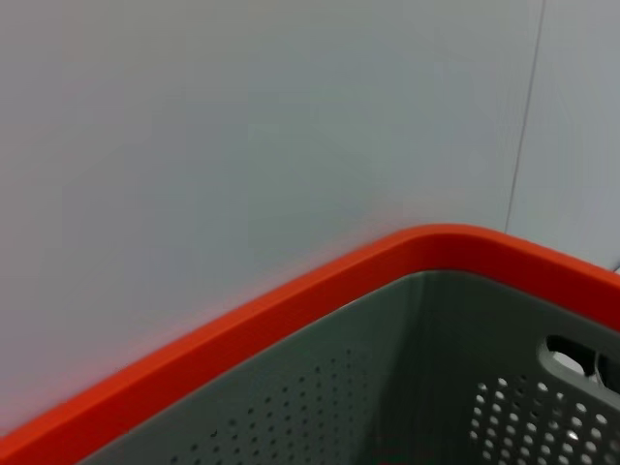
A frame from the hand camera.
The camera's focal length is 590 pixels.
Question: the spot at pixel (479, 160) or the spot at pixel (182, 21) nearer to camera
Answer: The spot at pixel (182, 21) is closer.

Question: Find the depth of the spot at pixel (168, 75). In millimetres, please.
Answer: Looks like 199 mm.

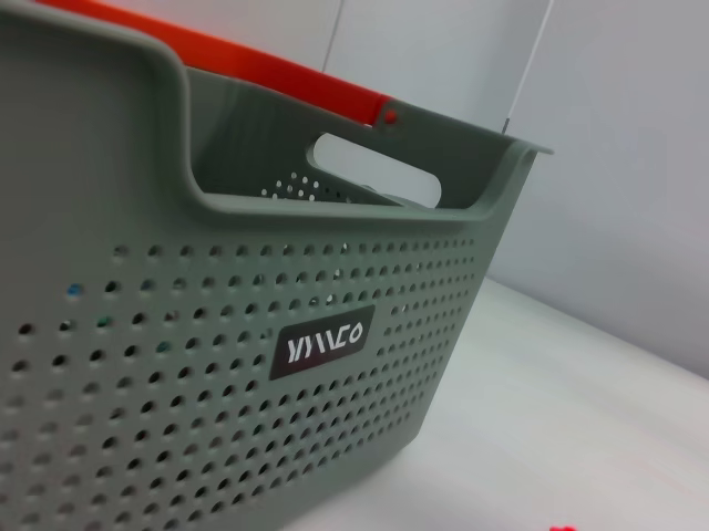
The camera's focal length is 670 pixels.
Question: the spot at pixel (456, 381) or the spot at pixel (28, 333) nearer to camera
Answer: The spot at pixel (28, 333) is closer.

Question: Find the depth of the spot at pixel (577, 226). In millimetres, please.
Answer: Looks like 849 mm.

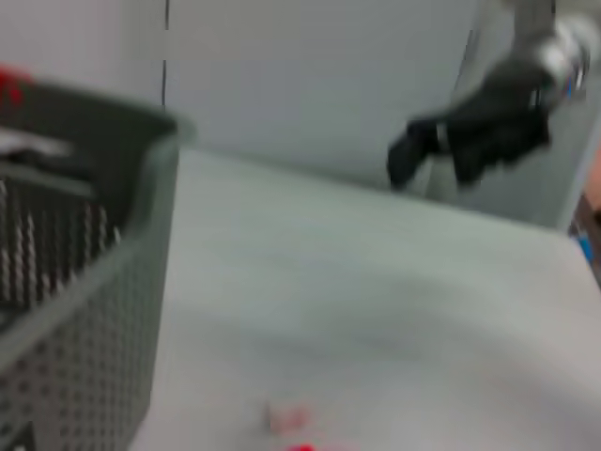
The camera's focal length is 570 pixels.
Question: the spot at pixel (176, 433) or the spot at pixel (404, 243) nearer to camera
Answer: The spot at pixel (176, 433) is closer.

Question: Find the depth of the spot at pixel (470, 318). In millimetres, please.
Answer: Looks like 556 mm.

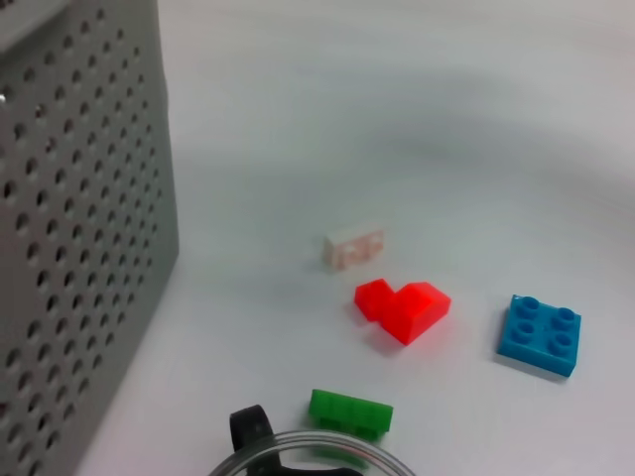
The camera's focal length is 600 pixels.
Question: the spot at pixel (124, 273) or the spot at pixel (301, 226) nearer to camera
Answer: The spot at pixel (124, 273) is closer.

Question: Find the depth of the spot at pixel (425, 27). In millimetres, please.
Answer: Looks like 543 mm.

